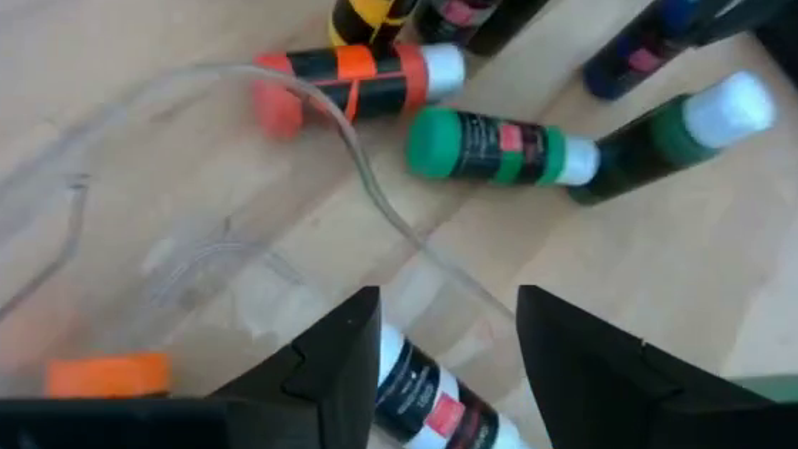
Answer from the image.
> If this photo were printed and then turned round through a full circle, which side would the white cap at (x=731, y=110) be on, right or left?
1. right 2. left
1.
> To drag the white cap at (x=731, y=110) toward the centre of the photo, which way should it be pulled, left or right?
1. right 2. left
2.
